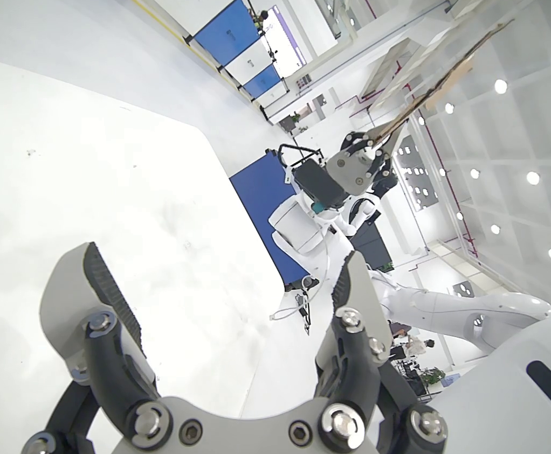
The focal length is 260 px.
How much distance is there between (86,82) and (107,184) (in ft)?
5.50

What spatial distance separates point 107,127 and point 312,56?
7.36 m

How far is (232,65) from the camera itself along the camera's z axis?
15.931ft

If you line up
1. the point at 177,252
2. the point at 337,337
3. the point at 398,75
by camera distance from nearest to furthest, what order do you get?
1. the point at 337,337
2. the point at 177,252
3. the point at 398,75

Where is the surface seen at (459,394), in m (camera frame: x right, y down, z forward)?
(0.282, 0.254, 0.383)

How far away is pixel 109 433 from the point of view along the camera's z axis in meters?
0.20

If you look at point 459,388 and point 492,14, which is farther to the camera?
point 492,14

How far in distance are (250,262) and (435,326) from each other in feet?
1.49

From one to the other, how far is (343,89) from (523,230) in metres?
5.46

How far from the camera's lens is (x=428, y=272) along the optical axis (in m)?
7.16

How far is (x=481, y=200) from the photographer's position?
6909mm

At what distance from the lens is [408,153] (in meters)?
7.37

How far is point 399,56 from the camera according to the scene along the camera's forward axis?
282.70 inches

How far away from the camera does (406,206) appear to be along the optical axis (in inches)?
288.30

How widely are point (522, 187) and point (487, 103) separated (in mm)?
1829

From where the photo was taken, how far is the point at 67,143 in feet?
1.08

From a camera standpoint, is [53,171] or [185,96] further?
[185,96]

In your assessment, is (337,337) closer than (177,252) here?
Yes

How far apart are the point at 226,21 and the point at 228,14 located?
10.2 centimetres

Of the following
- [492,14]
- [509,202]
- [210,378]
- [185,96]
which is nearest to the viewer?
[210,378]

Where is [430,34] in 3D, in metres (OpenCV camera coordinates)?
(3.002, -3.743, 5.401)

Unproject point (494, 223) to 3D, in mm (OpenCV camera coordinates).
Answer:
(5357, -95, 6706)

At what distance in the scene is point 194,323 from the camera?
1.286 ft
